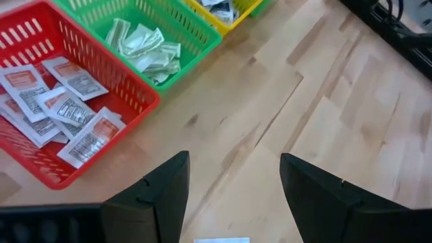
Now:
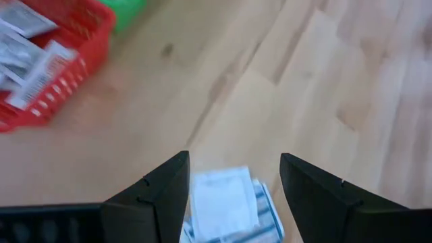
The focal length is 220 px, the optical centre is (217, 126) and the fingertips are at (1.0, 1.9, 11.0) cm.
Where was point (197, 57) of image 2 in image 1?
[216, 129]
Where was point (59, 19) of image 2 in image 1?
[109, 86]
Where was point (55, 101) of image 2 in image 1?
[94, 158]
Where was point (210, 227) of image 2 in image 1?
out of view
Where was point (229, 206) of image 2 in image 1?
out of view
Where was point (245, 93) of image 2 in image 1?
[254, 166]
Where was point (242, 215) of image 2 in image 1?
out of view
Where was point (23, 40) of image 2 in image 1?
[81, 104]
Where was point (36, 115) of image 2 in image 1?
[77, 167]
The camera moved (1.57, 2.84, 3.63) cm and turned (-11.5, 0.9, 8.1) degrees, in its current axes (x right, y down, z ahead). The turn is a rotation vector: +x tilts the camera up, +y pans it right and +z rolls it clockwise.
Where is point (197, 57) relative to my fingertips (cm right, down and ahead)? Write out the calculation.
Same point in image 1: (216, 129)
Lens distortion: small
Without the rotation = (216, 129) rotated by (11.5, -0.9, -8.1) degrees = (210, 85)
Disparity in y = 85 - 57 = 28 px
Pixels from centre = 85 - 126 = -41 px
Depth = (focal length * move down - pixels from centre * move ahead) / disparity = (220 * 2.84 - (-41) * 3.63) / 28 = (624.8 - (-148.83)) / 28 = 773.63 / 28 = 27.6 cm
Right of the camera = (x - centre x) * depth / focal length = (197 - 217) * 27.6 / 220 = -2.5 cm
Down from the camera = (y - centre y) * depth / focal length = (57 - 126) * 27.6 / 220 = -8.7 cm
Offset = (right, down, depth) - fingertips = (-2.5, -8.7, 27.6) - (1.0, 1.9, 11.0) = (-3.5, -10.6, 16.6) cm
Between the fingers? no
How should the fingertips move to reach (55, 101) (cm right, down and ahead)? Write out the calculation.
Same point in image 1: (94, 158)
Lens distortion: small
Without the rotation = (94, 158) rotated by (11.5, -0.9, -8.1) degrees = (94, 131)
Disparity in x = 94 - 55 = 39 px
Pixels from centre = 94 - 217 = -123 px
Depth = (focal length * move right - pixels from centre * move ahead) / disparity = (220 * 1.57 - (-123) * 3.63) / 39 = (345.4 - (-446.49)) / 39 = 791.89 / 39 = 20.3 cm
Right of the camera ≈ -15.2 cm
Down from the camera ≈ -2.3 cm
Offset = (right, down, depth) - fingertips = (-15.2, -2.3, 20.3) - (1.0, 1.9, 11.0) = (-16.2, -4.2, 9.3) cm
Between the fingers? no
